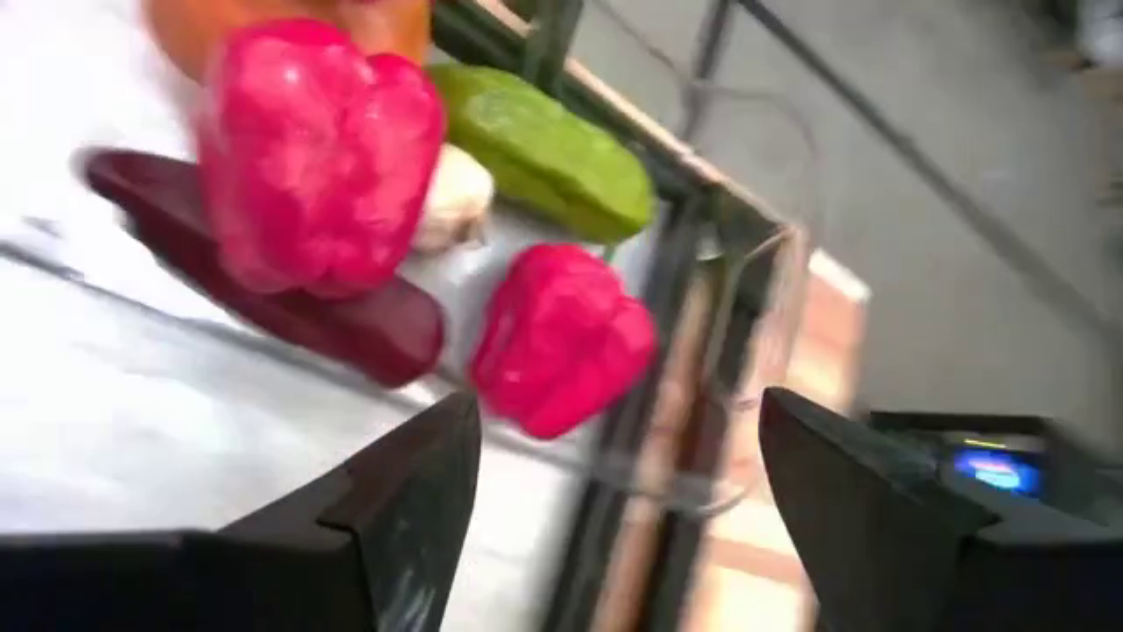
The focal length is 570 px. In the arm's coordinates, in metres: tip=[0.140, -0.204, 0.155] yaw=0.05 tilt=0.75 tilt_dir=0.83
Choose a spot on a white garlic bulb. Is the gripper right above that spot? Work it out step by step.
White garlic bulb: at (453, 193)
Going straight down, the gripper lands at: (381, 409)
Offset right in the picture ~ 0.006 m
Offset up in the picture ~ 0.078 m
Picture right, in the arm's axes = (cos(yaw), sin(yaw)) = (cos(0.05), sin(0.05)) = (0.999, 0.050)
Picture up, in the arm's axes = (-sin(yaw), cos(yaw)) = (-0.050, 0.999)
Move = offset right * picture right + offset up * picture up = 0.006 * (0.999, 0.050) + 0.078 * (-0.050, 0.999) = (0.002, 0.078) m
Target = tip + move = (0.140, -0.204) + (0.002, 0.078) = (0.142, -0.126) m
Length of the move = sqrt(0.002**2 + 0.078**2) = 0.078 m
Lined up (within 0.02 m)? 0.078 >= 0.02, so no
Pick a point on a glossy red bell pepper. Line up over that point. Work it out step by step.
Glossy red bell pepper: at (562, 334)
Going straight down, the gripper lands at: (381, 409)
Offset right in the picture ~ 0.058 m
Offset up in the picture ~ 0.030 m
Picture right, in the arm's axes = (cos(yaw), sin(yaw)) = (cos(0.05), sin(0.05)) = (0.999, 0.050)
Picture up, in the arm's axes = (-sin(yaw), cos(yaw)) = (-0.050, 0.999)
Move = offset right * picture right + offset up * picture up = 0.058 * (0.999, 0.050) + 0.030 * (-0.050, 0.999) = (0.056, 0.033) m
Target = tip + move = (0.140, -0.204) + (0.056, 0.033) = (0.196, -0.171) m
Length of the move = sqrt(0.056**2 + 0.033**2) = 0.065 m
Lined up before the move (within 0.02 m)? 0.065 >= 0.02, so no
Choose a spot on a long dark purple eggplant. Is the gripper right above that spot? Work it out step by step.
Long dark purple eggplant: at (264, 292)
Going straight down, the gripper lands at: (381, 409)
Offset right in the picture ~ -0.053 m
Offset up in the picture ~ 0.034 m
Picture right, in the arm's axes = (cos(yaw), sin(yaw)) = (cos(0.05), sin(0.05)) = (0.999, 0.050)
Picture up, in the arm's axes = (-sin(yaw), cos(yaw)) = (-0.050, 0.999)
Move = offset right * picture right + offset up * picture up = -0.053 * (0.999, 0.050) + 0.034 * (-0.050, 0.999) = (-0.055, 0.031) m
Target = tip + move = (0.140, -0.204) + (-0.055, 0.031) = (0.085, -0.173) m
Length of the move = sqrt((-0.055)**2 + 0.031**2) = 0.063 m
Lined up (within 0.02 m)? 0.063 >= 0.02, so no
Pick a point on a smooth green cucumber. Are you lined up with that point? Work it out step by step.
Smooth green cucumber: at (536, 150)
Going straight down, the gripper lands at: (381, 409)
Offset right in the picture ~ 0.049 m
Offset up in the picture ~ 0.111 m
Picture right, in the arm's axes = (cos(yaw), sin(yaw)) = (cos(0.05), sin(0.05)) = (0.999, 0.050)
Picture up, in the arm's axes = (-sin(yaw), cos(yaw)) = (-0.050, 0.999)
Move = offset right * picture right + offset up * picture up = 0.049 * (0.999, 0.050) + 0.111 * (-0.050, 0.999) = (0.043, 0.113) m
Target = tip + move = (0.140, -0.204) + (0.043, 0.113) = (0.183, -0.091) m
Length of the move = sqrt(0.043**2 + 0.113**2) = 0.121 m
Lined up (within 0.02 m)? 0.121 >= 0.02, so no
